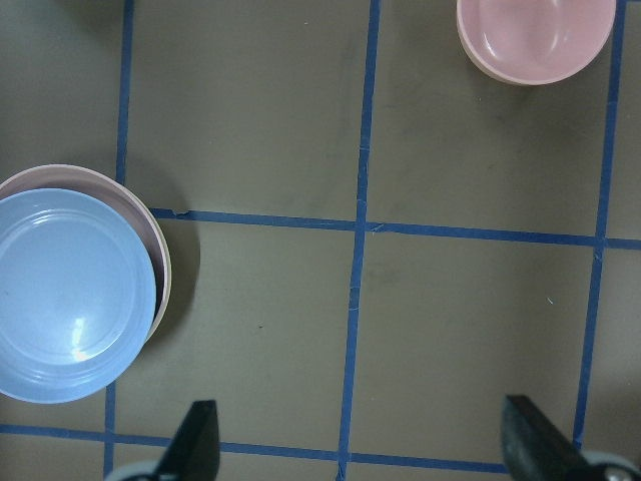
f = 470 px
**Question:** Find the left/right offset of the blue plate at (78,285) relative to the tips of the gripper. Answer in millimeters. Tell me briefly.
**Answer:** Something like 264 millimetres to the left.

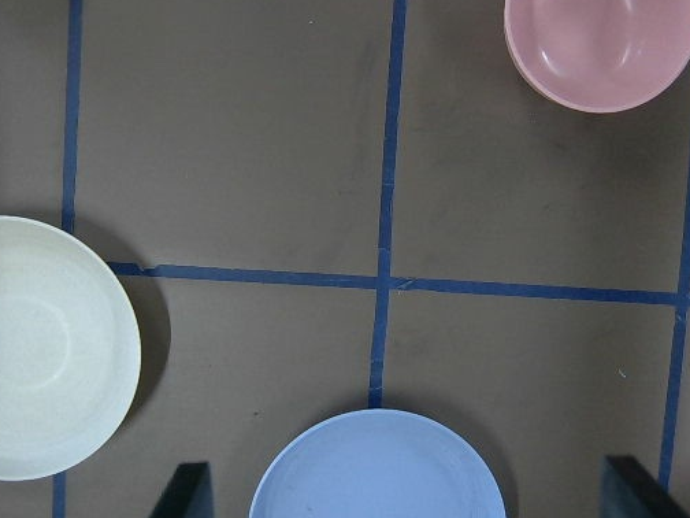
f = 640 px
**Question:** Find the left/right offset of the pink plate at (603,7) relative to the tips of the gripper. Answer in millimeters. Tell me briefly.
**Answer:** Something like 174 millimetres to the right.

